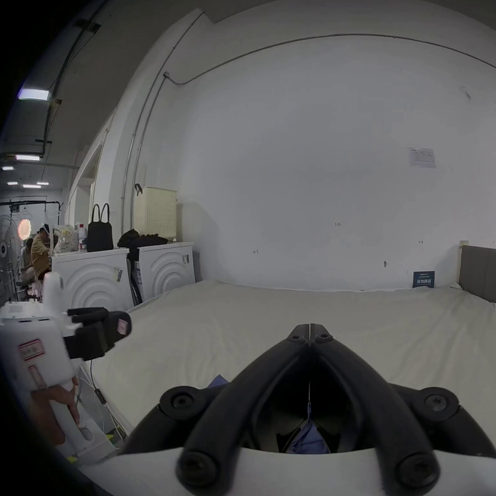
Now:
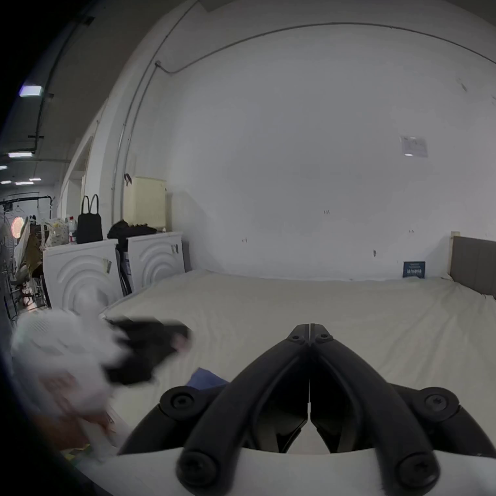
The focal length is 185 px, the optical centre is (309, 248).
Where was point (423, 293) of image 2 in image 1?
[433, 303]
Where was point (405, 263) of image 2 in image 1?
[415, 274]
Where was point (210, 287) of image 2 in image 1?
[222, 298]
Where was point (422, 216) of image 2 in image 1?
[430, 226]
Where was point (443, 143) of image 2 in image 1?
[449, 152]
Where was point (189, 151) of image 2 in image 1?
[199, 162]
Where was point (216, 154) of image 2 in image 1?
[226, 165]
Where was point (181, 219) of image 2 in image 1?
[192, 230]
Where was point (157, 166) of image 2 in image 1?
[166, 176]
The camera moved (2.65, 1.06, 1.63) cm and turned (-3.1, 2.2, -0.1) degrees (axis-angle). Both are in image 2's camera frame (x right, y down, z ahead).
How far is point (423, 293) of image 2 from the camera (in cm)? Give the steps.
Match in image 1: (433, 303)
Lens distortion: too large to triangulate
Depth by eye ~ 86.0 cm
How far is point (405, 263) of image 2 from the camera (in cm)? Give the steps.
Match in image 1: (415, 274)
Lens distortion: too large to triangulate
Depth by eye ~ 122.3 cm
